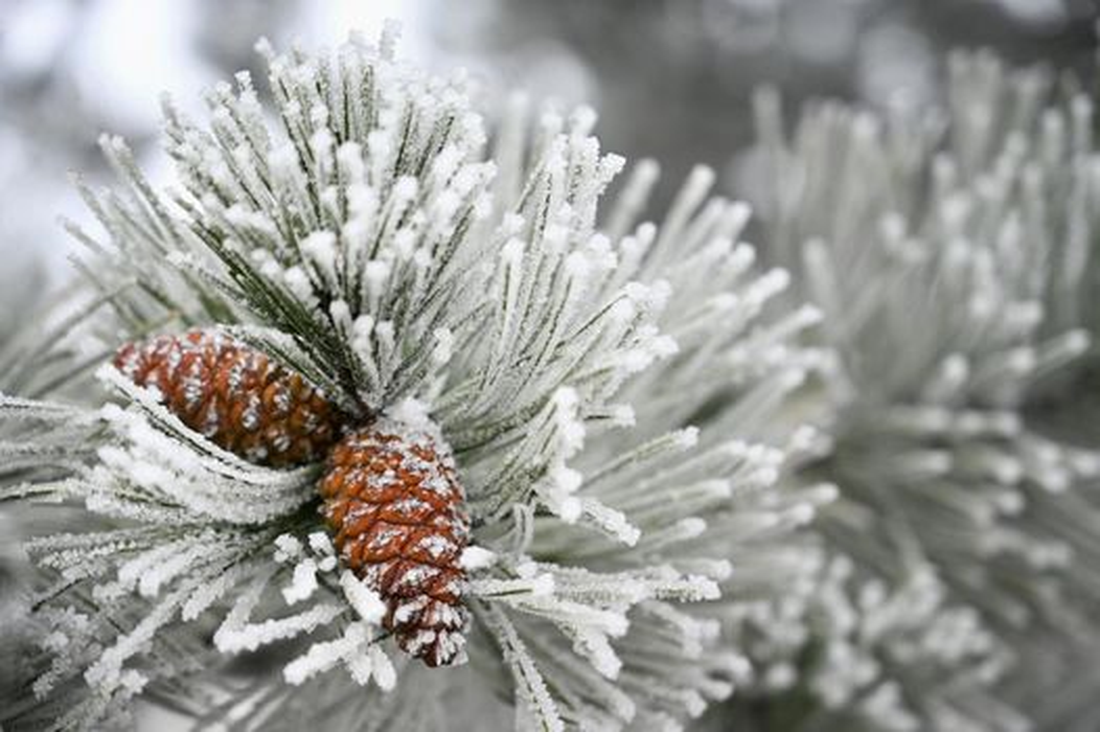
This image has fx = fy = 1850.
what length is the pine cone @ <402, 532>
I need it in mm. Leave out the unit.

52

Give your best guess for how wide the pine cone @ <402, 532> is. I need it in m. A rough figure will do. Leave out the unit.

0.03

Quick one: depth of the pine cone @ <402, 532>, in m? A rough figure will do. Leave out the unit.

0.39

